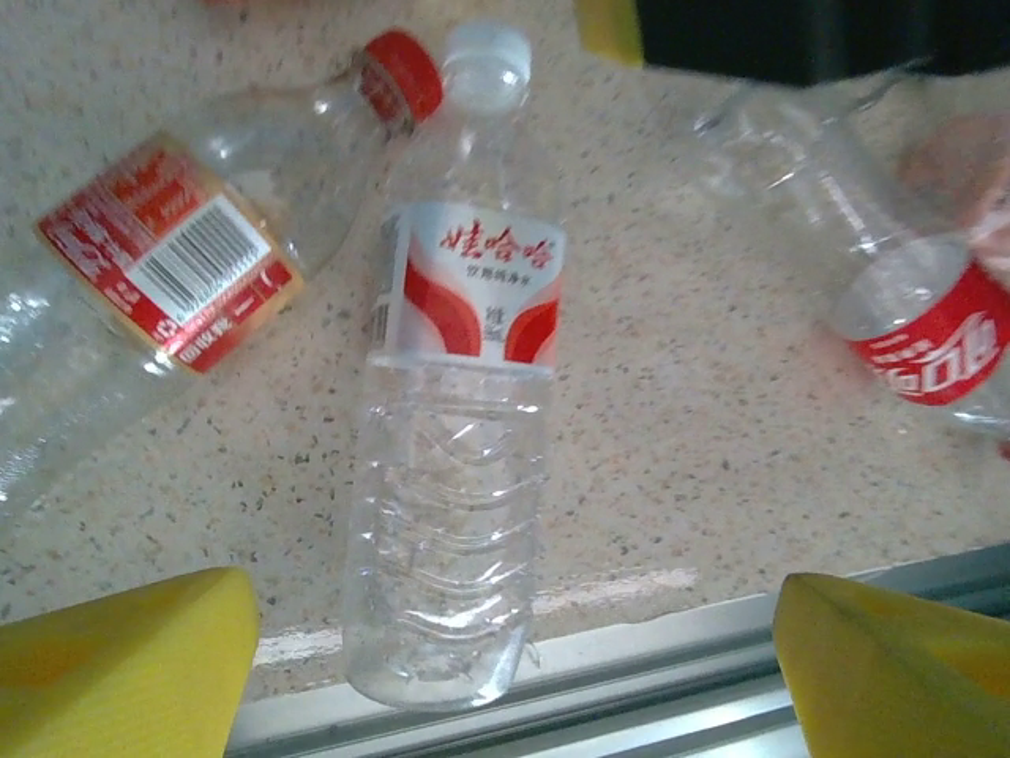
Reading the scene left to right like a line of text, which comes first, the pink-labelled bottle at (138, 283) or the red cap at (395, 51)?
The pink-labelled bottle

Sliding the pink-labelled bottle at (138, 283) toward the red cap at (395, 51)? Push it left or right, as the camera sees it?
Right

